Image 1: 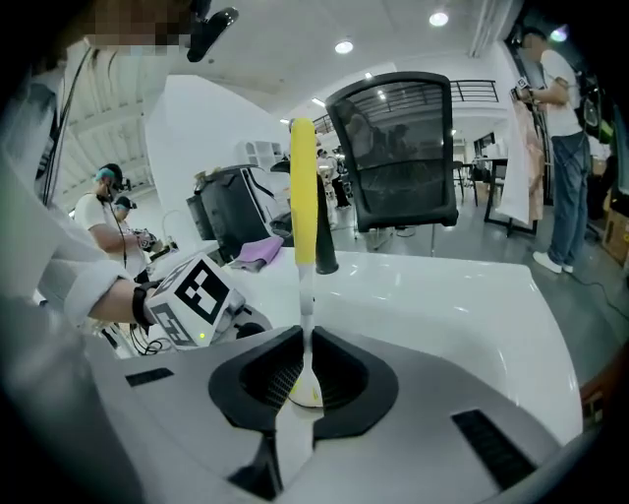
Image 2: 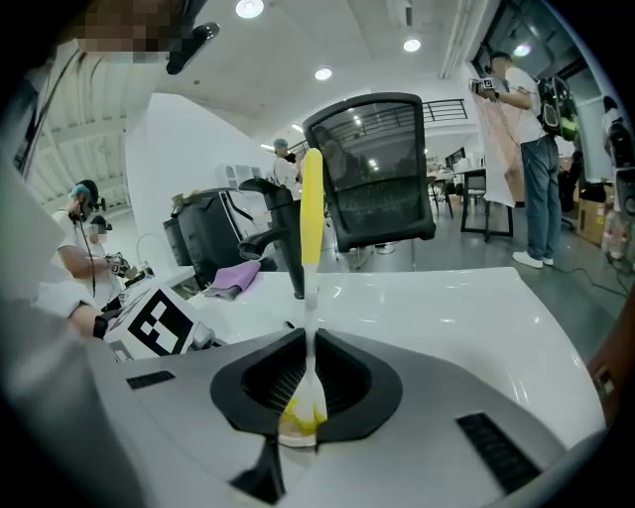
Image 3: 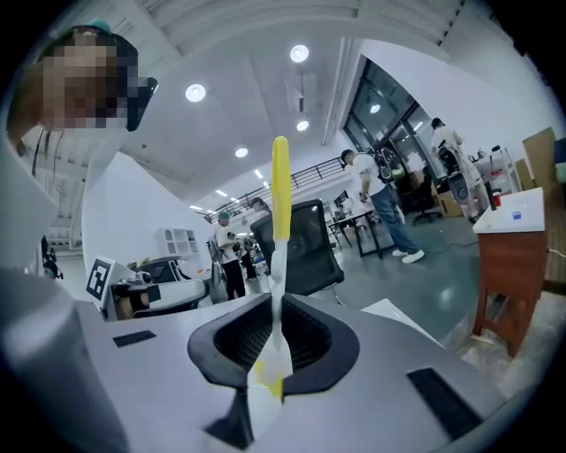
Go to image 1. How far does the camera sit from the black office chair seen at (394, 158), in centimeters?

51.1 centimeters

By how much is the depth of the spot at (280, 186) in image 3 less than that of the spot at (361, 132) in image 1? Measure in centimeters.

37.9 centimeters

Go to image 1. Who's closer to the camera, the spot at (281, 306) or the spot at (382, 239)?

the spot at (281, 306)

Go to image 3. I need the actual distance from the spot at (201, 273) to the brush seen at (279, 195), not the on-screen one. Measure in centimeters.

327.3 centimeters

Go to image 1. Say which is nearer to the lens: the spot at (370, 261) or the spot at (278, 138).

the spot at (370, 261)

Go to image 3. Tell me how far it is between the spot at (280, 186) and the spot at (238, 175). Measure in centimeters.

677.4 centimeters

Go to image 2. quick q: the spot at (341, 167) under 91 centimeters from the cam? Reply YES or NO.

YES

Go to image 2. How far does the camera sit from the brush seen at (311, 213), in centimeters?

10.3 centimeters

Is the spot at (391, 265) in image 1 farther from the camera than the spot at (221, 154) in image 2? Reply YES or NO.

NO

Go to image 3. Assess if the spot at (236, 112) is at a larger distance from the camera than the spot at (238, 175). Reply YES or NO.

NO

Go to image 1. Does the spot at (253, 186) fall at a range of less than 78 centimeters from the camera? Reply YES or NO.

NO

